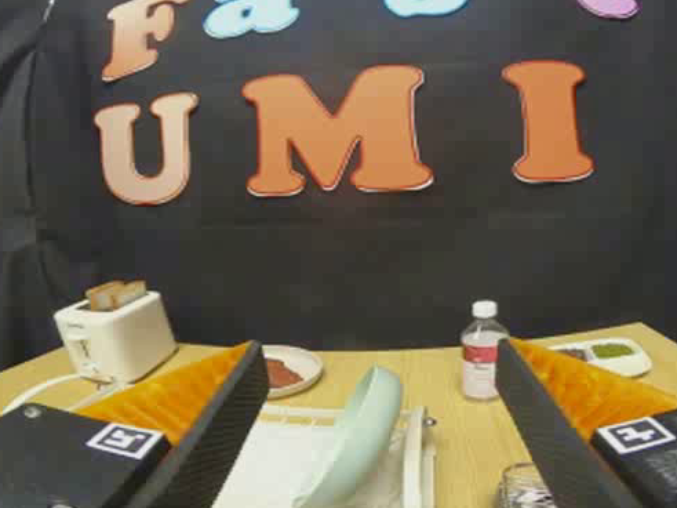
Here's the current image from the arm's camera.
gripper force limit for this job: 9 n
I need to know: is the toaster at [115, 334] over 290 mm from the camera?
yes
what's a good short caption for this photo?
gripper reaching over a kitchen-style tabletop
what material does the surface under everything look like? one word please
wood
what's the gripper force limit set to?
9 n
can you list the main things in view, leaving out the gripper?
toaster with bread, plate of reddish food, pale green bowl, white rack, bottle, white dish, wall letters
